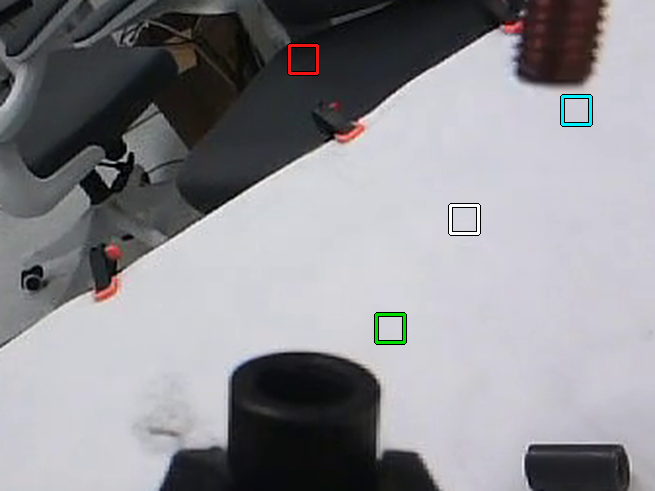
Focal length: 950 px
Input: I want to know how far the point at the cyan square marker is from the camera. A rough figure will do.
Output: 53 centimeters
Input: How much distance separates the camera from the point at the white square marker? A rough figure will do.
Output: 50 centimeters
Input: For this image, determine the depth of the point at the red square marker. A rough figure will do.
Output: 144 centimeters
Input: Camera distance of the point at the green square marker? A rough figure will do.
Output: 46 centimeters
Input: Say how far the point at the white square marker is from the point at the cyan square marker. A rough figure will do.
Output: 9 centimeters
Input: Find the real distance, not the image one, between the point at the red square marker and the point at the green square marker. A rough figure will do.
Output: 103 centimeters
